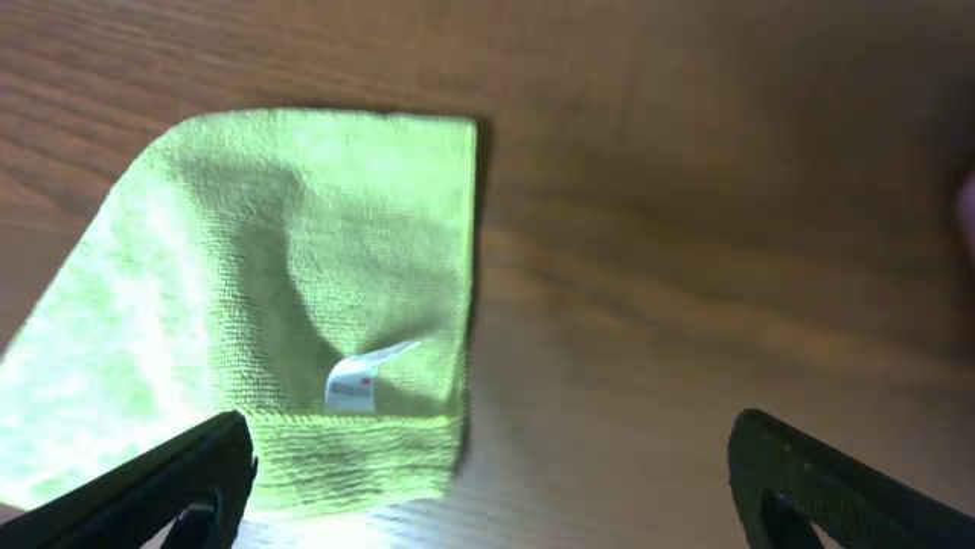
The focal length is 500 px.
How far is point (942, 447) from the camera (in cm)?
19.2
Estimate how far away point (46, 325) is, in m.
0.227
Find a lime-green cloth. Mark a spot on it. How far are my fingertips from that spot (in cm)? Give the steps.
Where the fingertips would meet: pixel (482, 454), depth ≈ 9.5 cm
Lime-green cloth: pixel (268, 260), depth ≈ 20.0 cm
Ahead = object depth - fingertip depth = 20.0 - 9.5 = 10.5 cm
Right of the fingertips ≈ -8.7 cm
Down from the fingertips ≈ -4.0 cm
Distance = √(ahead² + right² + down²) = √(10.5² + (-8.7)² + (-4.0)²) = 14.2 cm
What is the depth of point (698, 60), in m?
0.218
